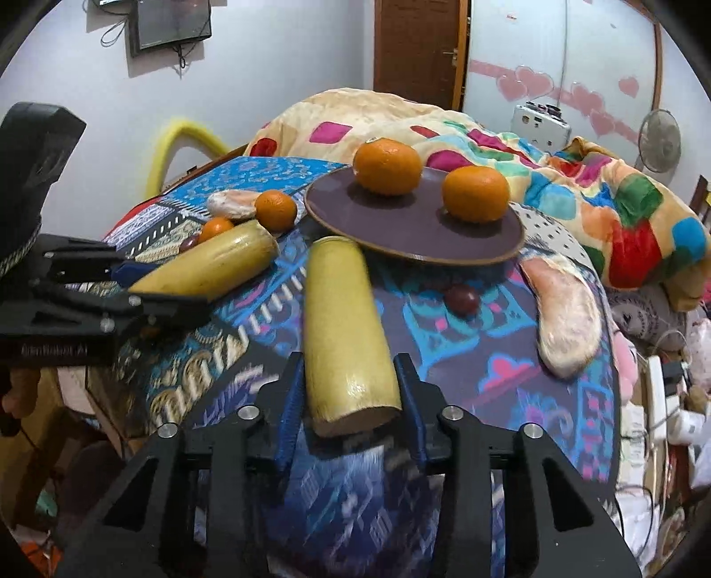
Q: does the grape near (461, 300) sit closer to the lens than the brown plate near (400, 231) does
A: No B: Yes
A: B
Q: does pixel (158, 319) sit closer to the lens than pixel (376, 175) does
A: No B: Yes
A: B
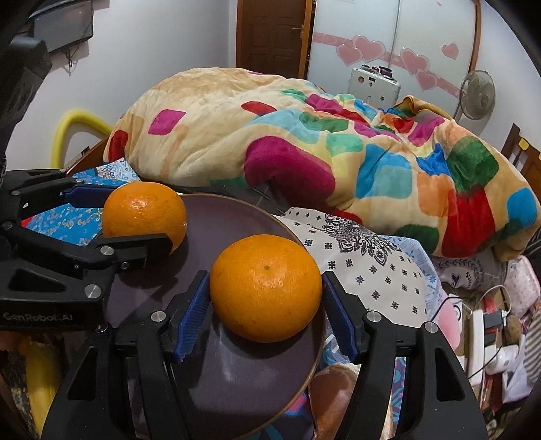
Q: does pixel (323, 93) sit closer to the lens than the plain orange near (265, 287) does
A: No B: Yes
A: A
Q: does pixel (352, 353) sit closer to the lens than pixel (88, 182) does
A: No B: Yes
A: B
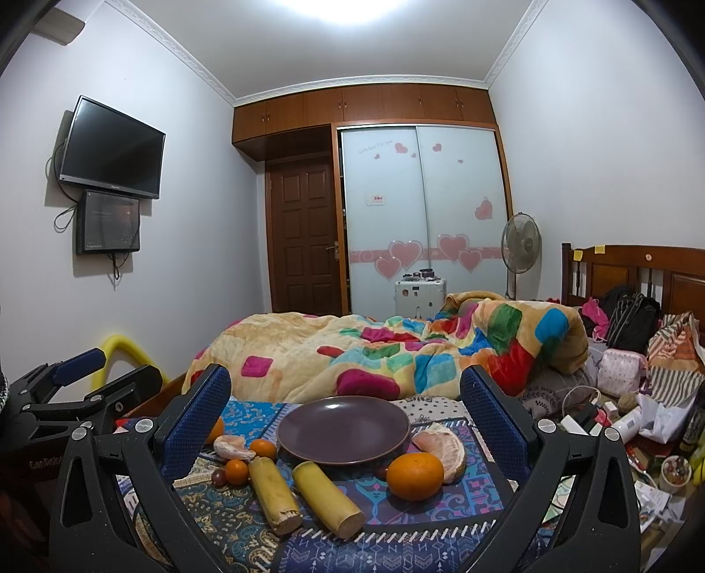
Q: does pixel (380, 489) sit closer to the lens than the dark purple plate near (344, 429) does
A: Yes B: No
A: A
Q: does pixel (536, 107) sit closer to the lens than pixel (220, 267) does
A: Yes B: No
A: A
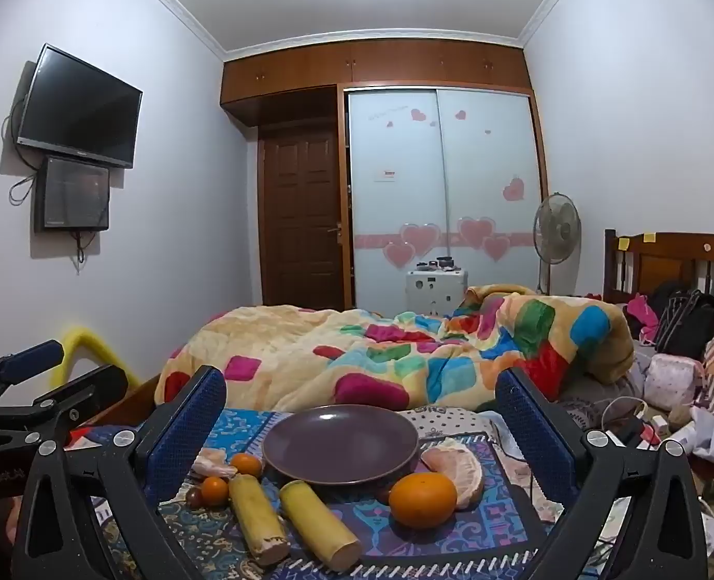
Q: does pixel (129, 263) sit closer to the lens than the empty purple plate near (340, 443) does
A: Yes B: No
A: B
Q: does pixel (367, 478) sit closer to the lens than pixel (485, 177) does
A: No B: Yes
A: B
